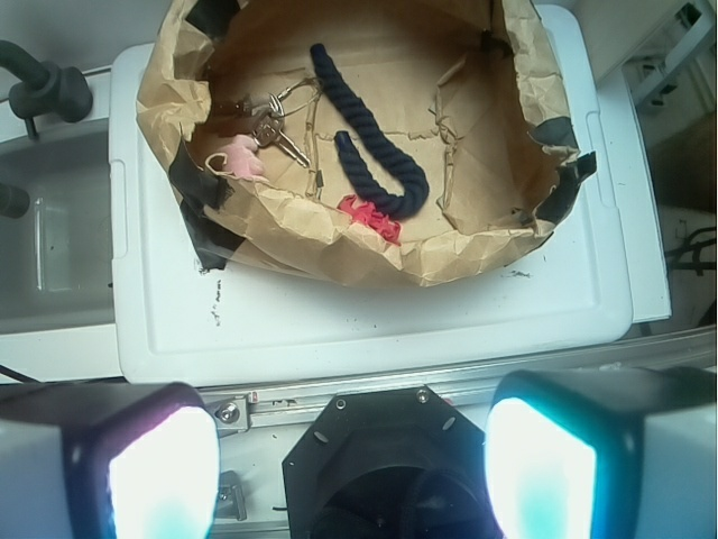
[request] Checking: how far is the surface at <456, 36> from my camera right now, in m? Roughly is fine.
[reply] ~0.27 m.
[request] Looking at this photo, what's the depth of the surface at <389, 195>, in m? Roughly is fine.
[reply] ~0.26 m.
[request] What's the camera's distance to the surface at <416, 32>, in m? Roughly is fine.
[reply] ~0.27 m.
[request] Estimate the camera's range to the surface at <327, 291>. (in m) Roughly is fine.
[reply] ~0.27 m.
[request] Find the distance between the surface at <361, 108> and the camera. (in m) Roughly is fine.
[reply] ~0.27 m.
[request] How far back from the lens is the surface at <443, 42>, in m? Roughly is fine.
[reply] ~0.27 m.
